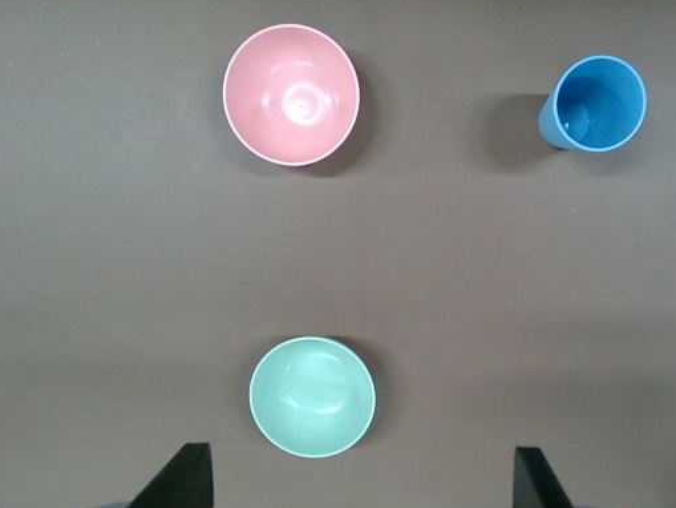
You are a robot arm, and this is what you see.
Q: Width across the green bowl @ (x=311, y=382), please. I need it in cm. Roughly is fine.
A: Around 14 cm.
